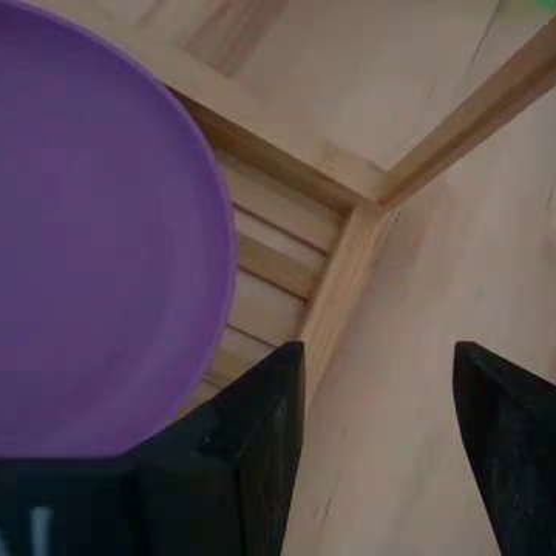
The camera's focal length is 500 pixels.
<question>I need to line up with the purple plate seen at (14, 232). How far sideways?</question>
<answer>Left: 13.9 cm.</answer>
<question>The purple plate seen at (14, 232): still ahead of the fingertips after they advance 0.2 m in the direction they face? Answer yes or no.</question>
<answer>No.</answer>
